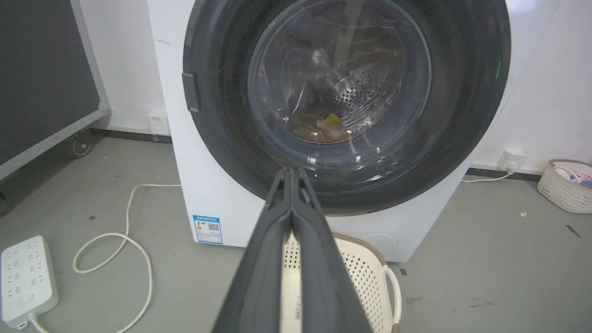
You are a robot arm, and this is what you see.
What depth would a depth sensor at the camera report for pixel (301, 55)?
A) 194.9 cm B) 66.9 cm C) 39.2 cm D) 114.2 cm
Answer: C)
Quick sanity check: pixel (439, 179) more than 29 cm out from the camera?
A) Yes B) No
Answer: A)
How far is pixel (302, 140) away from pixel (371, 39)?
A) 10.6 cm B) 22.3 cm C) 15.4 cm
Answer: B)
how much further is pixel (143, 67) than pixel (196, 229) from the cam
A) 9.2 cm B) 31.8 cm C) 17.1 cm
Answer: B)
